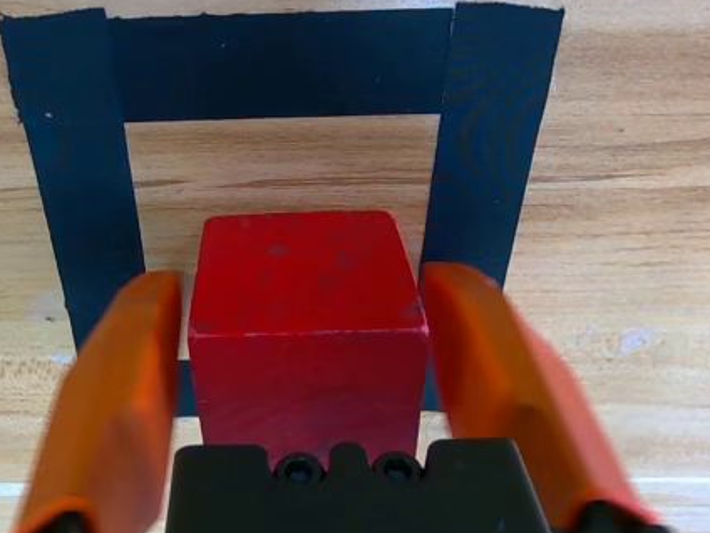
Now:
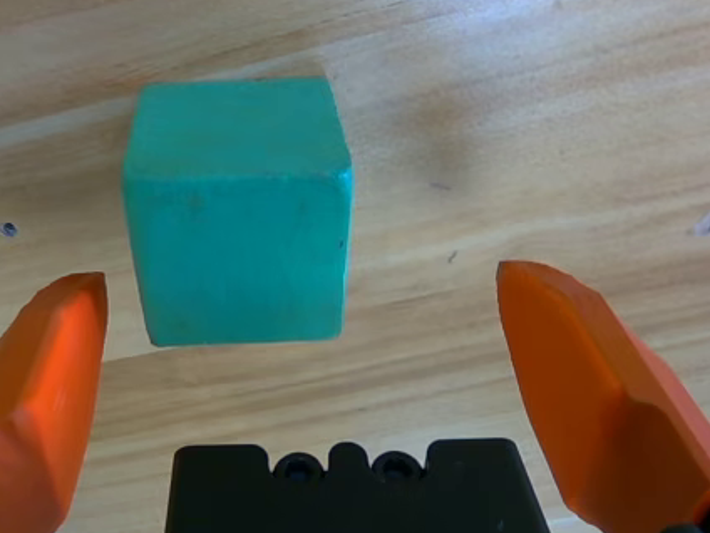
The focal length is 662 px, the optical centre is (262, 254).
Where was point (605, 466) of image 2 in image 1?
on the gripper
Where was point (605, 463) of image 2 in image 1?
on the gripper
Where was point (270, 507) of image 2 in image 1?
on the gripper
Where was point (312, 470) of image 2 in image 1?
on the gripper
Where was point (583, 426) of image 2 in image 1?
on the gripper
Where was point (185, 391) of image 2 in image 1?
out of view
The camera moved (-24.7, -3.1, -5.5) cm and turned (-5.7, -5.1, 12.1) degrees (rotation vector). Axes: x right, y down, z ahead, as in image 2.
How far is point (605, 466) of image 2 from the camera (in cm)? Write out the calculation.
In image 1: it moves with the camera, so can't triangulate
Depth by eye ~ 9.9 cm
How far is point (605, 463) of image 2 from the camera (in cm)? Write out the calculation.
In image 1: it moves with the camera, so can't triangulate
Depth by eye ~ 9.9 cm
